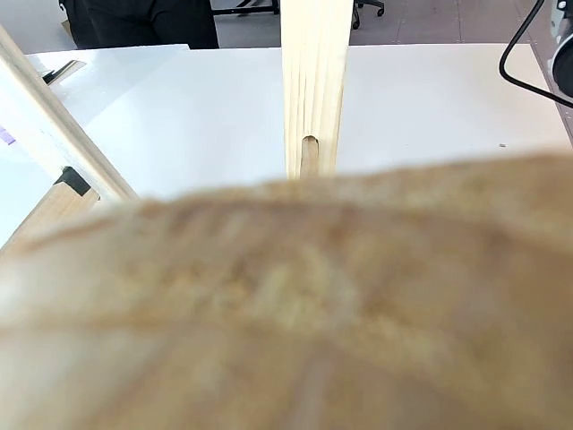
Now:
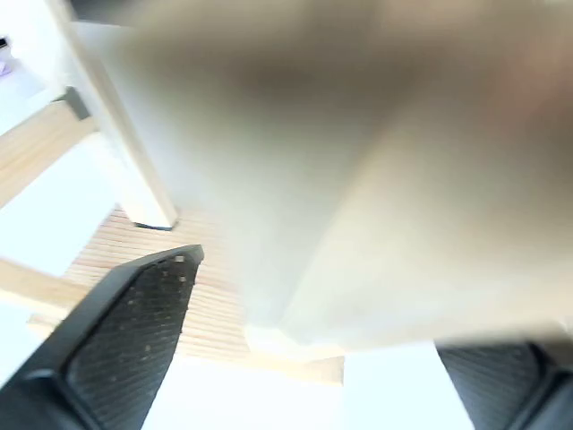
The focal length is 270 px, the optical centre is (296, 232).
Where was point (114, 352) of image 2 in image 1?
on the gripper
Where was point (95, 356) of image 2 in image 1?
on the gripper
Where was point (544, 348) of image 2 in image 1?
on the gripper
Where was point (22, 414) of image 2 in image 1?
on the gripper
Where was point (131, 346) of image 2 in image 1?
on the gripper
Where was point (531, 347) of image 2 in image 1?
on the gripper
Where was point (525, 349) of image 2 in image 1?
on the gripper
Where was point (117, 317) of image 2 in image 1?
on the gripper
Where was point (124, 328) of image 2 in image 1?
on the gripper
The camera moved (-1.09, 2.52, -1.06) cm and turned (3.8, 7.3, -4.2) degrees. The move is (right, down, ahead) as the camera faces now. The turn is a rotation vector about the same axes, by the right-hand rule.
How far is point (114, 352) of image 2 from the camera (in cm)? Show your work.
Match in image 1: it moves with the camera, so can't triangulate
Depth by eye ≈ 5.8 cm
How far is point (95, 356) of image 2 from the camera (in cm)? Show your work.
Match in image 1: it moves with the camera, so can't triangulate
Depth by eye ≈ 5.4 cm
